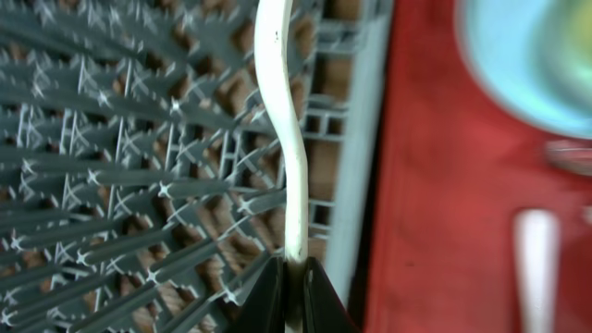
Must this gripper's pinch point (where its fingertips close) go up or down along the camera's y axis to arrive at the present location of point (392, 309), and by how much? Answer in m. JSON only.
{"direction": "down", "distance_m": 0.084}

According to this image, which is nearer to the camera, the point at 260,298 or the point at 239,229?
the point at 260,298

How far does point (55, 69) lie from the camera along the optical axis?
288mm

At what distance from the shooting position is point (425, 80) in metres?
0.246

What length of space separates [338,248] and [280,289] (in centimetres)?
17.3

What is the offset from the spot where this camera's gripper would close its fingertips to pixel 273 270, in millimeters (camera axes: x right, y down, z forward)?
(-5, -6, -14)

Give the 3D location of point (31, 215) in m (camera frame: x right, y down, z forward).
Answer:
(-0.262, 0.047, 0.294)

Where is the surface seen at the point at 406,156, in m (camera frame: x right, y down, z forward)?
(0.090, -0.009, 0.246)

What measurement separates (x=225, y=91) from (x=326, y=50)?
3.87 inches

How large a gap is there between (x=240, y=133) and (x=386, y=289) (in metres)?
0.180

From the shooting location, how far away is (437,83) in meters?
0.244

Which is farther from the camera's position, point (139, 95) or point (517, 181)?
point (139, 95)

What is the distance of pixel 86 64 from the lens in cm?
28.8

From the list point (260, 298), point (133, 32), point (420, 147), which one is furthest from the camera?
point (420, 147)

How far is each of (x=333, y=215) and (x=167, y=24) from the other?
0.232m

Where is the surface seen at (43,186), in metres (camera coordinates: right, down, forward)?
(-0.256, 0.019, 0.300)

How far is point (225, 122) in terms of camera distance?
0.260 m

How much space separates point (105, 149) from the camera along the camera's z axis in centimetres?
28.3

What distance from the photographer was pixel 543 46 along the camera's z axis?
22.6cm

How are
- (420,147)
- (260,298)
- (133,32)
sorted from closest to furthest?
(260,298)
(133,32)
(420,147)

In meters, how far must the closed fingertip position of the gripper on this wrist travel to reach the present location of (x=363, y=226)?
0.166

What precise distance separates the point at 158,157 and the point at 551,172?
1.078 feet

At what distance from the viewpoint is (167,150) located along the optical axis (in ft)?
0.888

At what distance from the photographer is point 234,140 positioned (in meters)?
0.269

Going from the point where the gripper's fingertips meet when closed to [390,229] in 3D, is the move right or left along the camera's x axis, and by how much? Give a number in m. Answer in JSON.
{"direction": "right", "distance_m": 0.078}

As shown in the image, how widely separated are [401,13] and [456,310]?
0.247m

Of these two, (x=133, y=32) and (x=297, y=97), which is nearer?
(x=133, y=32)
